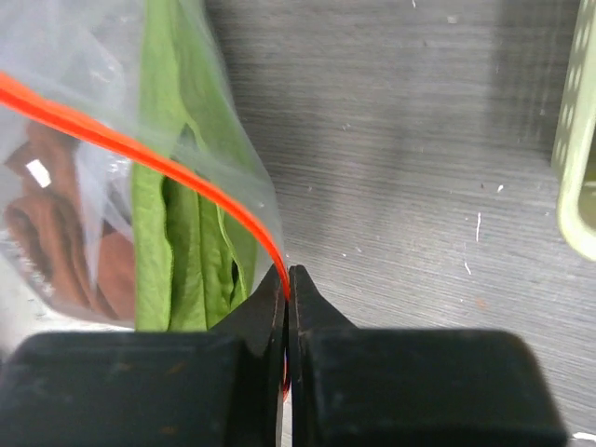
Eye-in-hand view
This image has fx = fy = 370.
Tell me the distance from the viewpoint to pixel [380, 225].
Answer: around 236 mm
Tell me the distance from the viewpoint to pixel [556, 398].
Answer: around 221 mm
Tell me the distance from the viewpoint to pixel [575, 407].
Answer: around 218 mm
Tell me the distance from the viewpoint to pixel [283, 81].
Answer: around 233 mm
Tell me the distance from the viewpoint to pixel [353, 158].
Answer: around 229 mm
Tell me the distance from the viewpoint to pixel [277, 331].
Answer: around 80 mm
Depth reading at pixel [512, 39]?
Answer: around 176 mm
